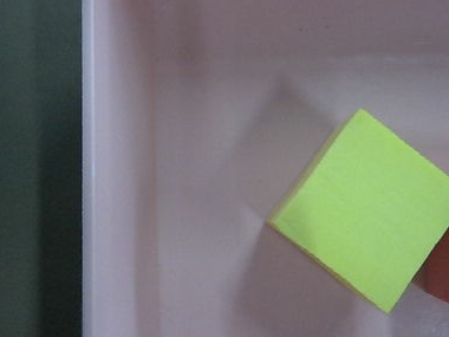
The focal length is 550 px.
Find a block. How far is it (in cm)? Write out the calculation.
Location: (369, 206)
Opposite edges: (326, 268), (414, 150)
Span in the image = √((414 − 326)² + (268 − 150)²) = 147 px
Real span ≈ 6.3 cm
Depth = focal length × real span / span in the image = 550 × 6.3 / 147 = 23.6 cm
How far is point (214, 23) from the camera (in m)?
0.304
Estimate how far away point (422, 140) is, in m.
0.304
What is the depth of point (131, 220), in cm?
23.1
